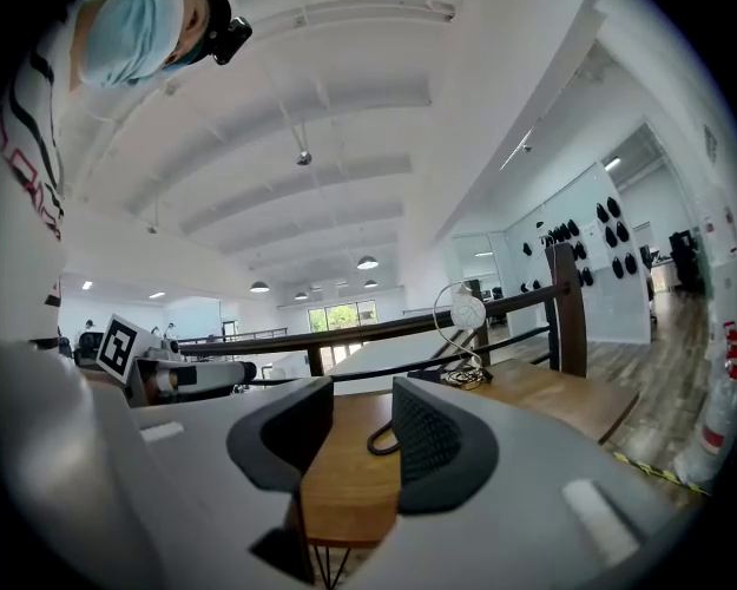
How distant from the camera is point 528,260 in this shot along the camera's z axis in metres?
3.103

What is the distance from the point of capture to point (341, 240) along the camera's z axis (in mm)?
5751

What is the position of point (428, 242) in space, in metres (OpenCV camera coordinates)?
(1.283, -1.116, 3.616)

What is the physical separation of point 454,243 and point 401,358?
2.978 metres

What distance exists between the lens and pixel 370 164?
3.270 meters

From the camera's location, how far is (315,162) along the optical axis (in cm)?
292.1

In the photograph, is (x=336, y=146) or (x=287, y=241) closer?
(x=336, y=146)

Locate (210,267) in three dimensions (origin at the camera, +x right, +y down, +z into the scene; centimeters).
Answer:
(-515.5, -89.7, 463.2)

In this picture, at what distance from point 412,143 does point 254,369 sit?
4.077 meters

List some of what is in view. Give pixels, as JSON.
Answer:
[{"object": "cord", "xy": [377, 439]}]

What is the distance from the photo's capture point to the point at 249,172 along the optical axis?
2683 mm

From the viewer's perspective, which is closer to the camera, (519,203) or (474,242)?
(519,203)

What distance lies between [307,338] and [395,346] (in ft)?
5.604

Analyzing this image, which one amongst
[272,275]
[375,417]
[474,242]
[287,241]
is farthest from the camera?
[272,275]

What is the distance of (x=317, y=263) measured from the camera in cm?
627.1

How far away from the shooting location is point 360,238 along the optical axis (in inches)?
230.74

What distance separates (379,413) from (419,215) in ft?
13.372

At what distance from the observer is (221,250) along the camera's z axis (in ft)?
15.514
